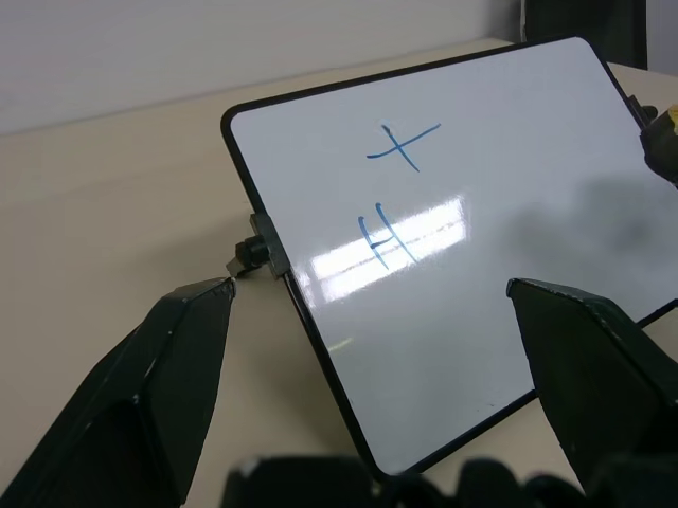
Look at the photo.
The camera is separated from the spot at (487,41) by 0.82 m.
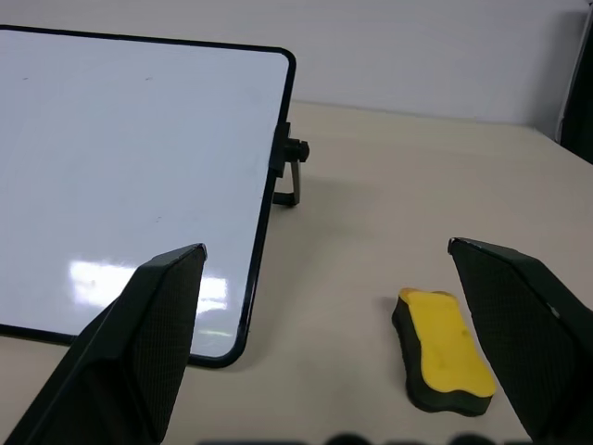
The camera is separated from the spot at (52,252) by 0.20 m.
